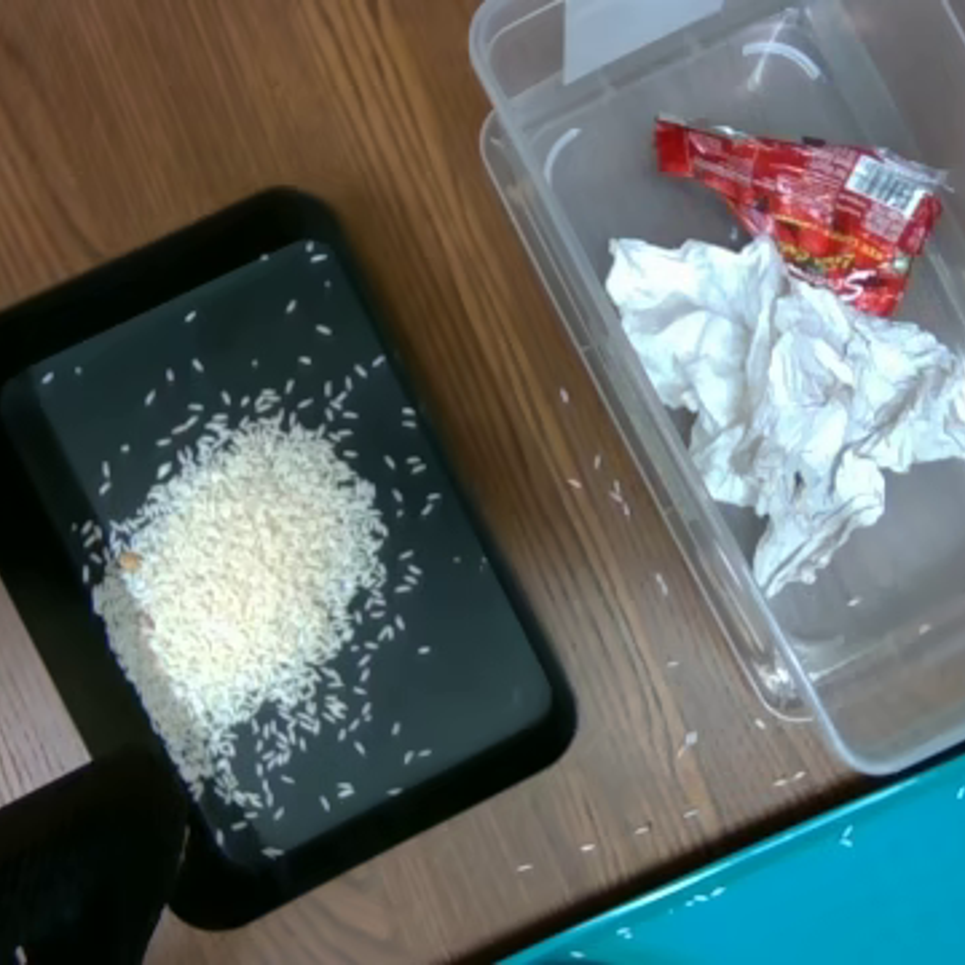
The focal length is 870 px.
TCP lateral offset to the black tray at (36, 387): left: 254 millimetres
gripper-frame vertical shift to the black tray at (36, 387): down: 59 millimetres
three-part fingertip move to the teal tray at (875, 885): right: 131 millimetres, down: 283 millimetres, forward: 218 millimetres
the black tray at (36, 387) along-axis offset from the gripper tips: 296 millimetres
